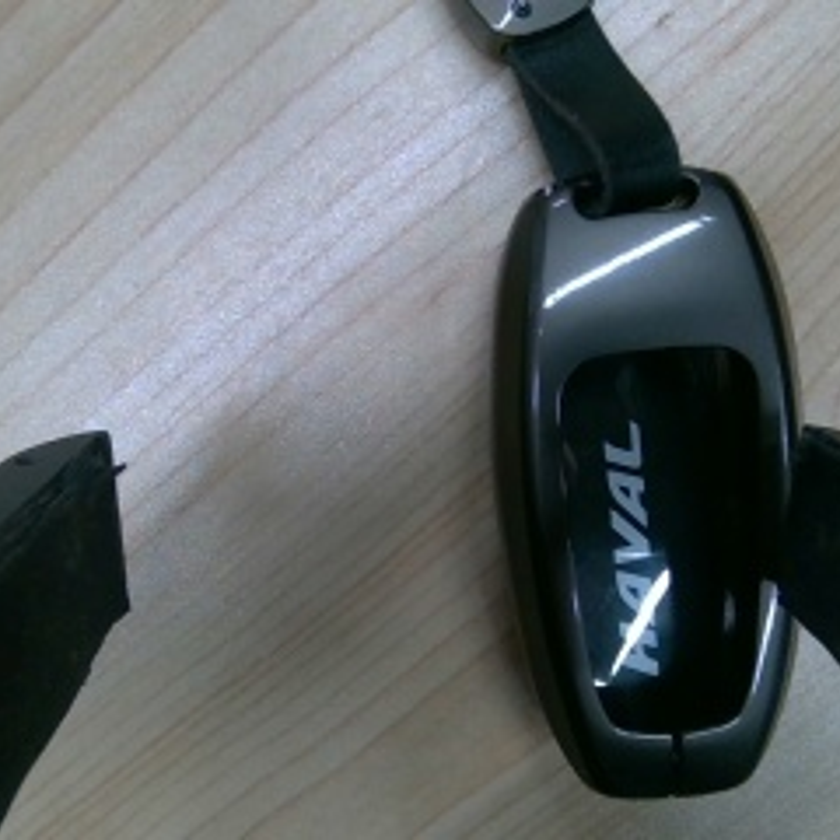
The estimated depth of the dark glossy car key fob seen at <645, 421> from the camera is 11 centimetres.
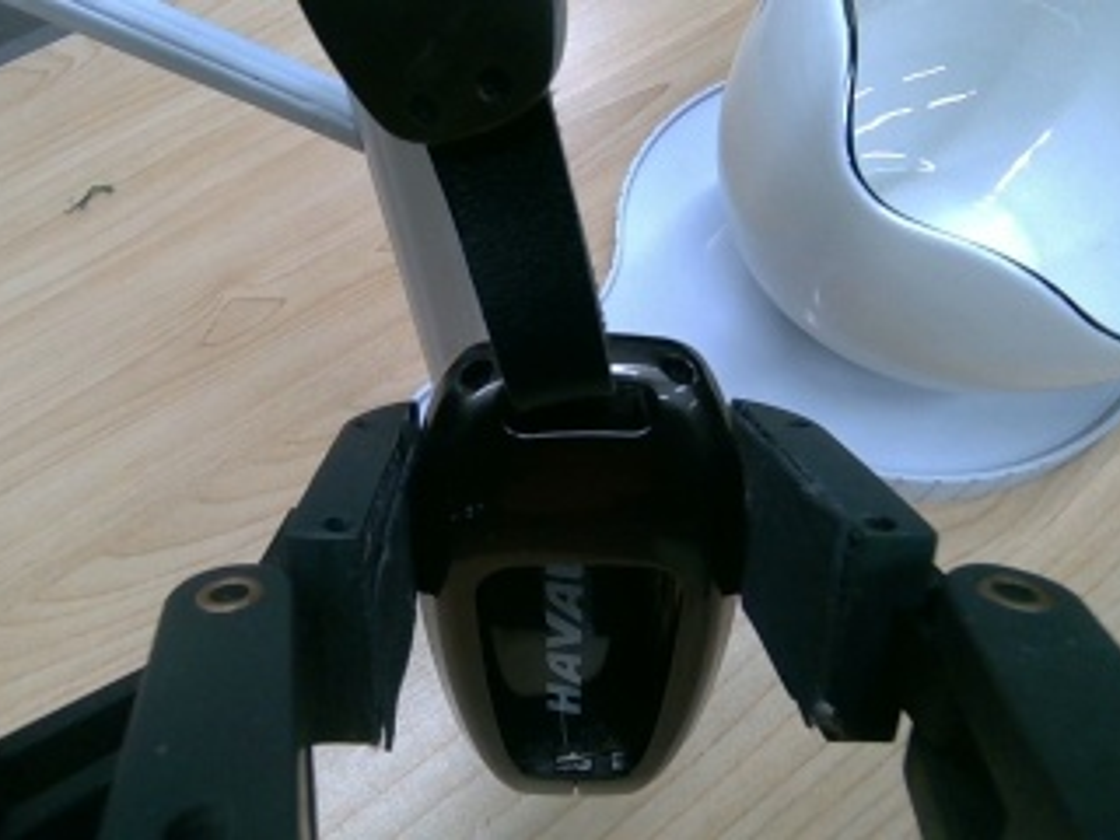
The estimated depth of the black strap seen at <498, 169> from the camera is 7 centimetres.
